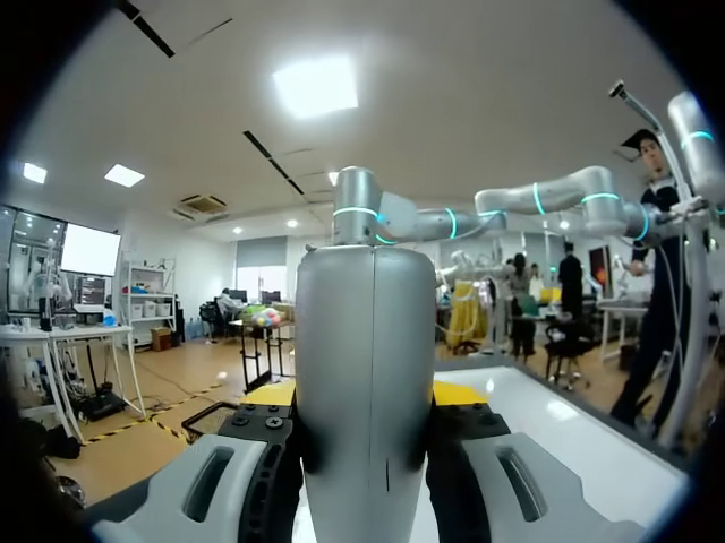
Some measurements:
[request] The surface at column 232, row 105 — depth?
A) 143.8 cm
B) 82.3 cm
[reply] A) 143.8 cm
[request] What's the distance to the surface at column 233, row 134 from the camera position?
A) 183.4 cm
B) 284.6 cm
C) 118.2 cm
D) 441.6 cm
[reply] A) 183.4 cm
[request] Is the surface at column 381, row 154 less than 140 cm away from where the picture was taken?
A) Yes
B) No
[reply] B) No
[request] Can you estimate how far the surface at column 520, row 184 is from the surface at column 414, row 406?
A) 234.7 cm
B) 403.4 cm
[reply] B) 403.4 cm
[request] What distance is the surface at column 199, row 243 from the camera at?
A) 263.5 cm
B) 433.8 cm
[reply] B) 433.8 cm
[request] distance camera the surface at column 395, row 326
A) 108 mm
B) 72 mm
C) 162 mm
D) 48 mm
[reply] B) 72 mm
